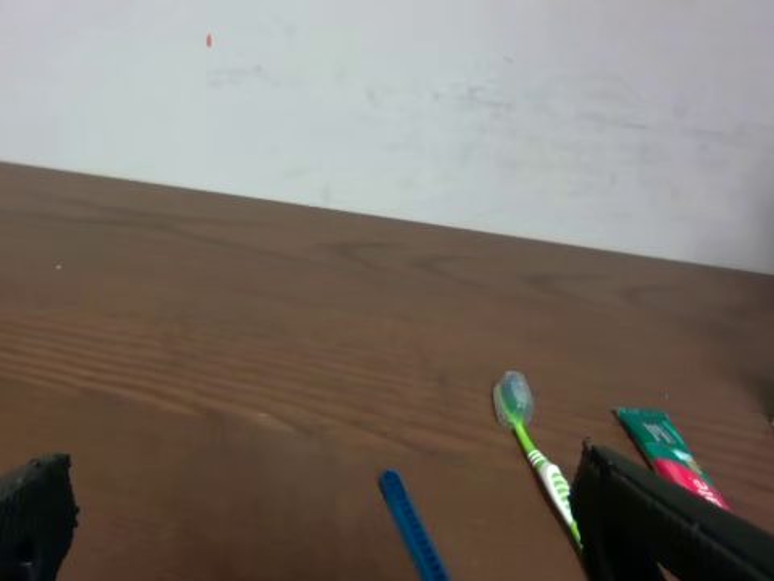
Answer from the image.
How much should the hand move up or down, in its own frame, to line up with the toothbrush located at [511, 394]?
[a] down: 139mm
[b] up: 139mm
a
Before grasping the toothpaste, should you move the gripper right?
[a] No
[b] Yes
b
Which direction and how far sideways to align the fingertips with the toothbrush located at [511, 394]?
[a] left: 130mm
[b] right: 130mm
b
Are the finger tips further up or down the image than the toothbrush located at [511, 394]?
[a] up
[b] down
b
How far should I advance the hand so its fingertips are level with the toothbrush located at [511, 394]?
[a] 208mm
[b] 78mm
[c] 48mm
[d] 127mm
a
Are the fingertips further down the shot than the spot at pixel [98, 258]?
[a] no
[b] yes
b
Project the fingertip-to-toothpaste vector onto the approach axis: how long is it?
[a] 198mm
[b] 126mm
a
